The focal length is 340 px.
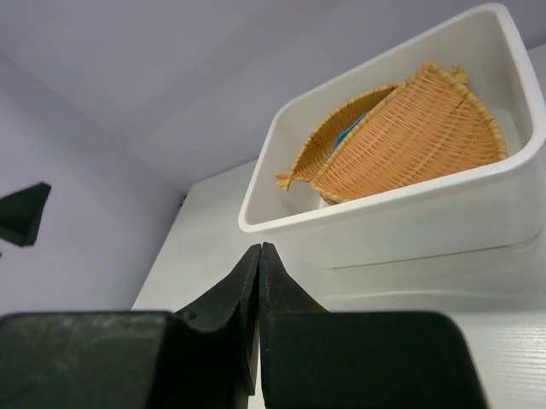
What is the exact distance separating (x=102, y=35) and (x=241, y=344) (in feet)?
2.858

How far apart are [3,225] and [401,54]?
1.782ft

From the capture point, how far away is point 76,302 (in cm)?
82.6

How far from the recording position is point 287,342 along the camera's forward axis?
32mm

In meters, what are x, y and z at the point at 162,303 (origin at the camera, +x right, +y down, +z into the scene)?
(-0.258, 0.223, 0.773)

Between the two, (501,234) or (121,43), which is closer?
(501,234)

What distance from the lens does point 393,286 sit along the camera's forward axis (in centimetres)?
43.9

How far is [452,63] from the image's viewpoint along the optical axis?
46.0 cm

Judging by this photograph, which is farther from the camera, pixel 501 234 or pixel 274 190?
pixel 274 190

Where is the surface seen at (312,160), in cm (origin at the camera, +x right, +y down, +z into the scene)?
(5.8, -7.1, 51.9)

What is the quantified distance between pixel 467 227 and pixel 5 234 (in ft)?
1.641

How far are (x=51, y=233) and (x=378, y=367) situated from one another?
965mm

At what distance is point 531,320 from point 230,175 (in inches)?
29.90

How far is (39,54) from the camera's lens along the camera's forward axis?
0.814m

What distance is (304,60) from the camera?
0.661 m

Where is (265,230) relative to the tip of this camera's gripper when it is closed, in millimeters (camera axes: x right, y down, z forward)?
(-6, 10, 271)

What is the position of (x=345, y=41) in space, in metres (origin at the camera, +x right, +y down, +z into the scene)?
(0.129, -0.303, 0.612)

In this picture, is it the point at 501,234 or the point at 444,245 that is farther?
the point at 444,245

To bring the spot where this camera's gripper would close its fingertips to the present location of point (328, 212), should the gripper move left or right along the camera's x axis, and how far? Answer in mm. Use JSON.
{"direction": "right", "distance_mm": 63}

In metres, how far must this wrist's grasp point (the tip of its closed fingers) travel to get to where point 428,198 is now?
0.230

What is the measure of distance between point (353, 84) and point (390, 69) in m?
0.059

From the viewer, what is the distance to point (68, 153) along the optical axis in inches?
34.98

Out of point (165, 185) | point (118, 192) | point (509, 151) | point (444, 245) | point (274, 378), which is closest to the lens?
point (274, 378)

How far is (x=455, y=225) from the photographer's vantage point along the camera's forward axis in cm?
35.1

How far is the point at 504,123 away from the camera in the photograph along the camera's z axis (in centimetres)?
45.6

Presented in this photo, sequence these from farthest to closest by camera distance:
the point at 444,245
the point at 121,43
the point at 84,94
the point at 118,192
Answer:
1. the point at 118,192
2. the point at 84,94
3. the point at 121,43
4. the point at 444,245

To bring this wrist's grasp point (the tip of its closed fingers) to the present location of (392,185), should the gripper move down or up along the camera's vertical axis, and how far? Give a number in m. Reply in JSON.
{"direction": "up", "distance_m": 0.047}
